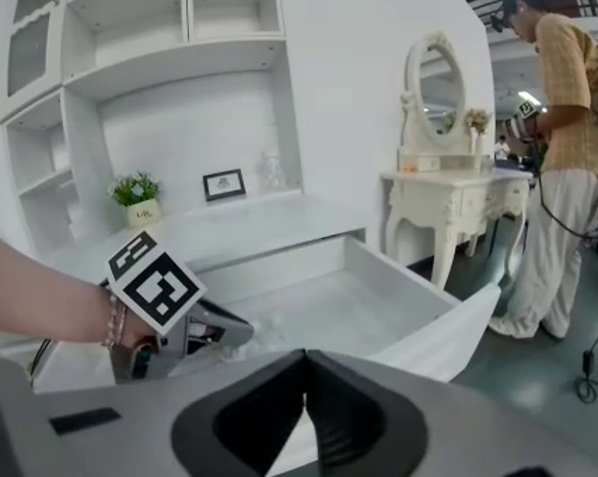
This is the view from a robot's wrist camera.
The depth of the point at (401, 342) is 15 cm.
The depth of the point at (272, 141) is 85 cm.
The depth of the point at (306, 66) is 78 cm.
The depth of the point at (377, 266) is 36 cm.
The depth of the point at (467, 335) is 17 cm.
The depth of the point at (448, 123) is 118 cm.
